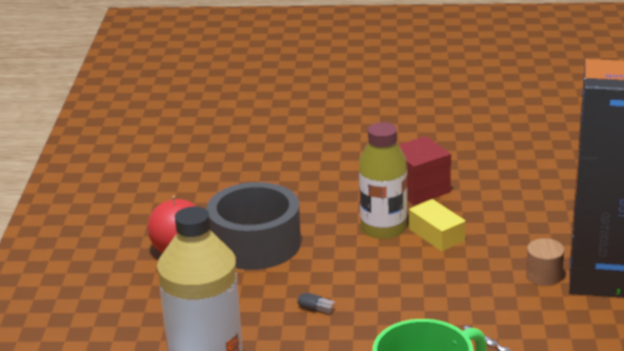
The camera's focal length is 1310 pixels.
From the lens, the cylinder at (545, 261) is about 4.2 feet away.
As the crow flies, the block at (437, 225) to the cylinder at (545, 261) is 0.4 feet.
The camera is separated from the spot at pixel (546, 245) by 4.3 feet.
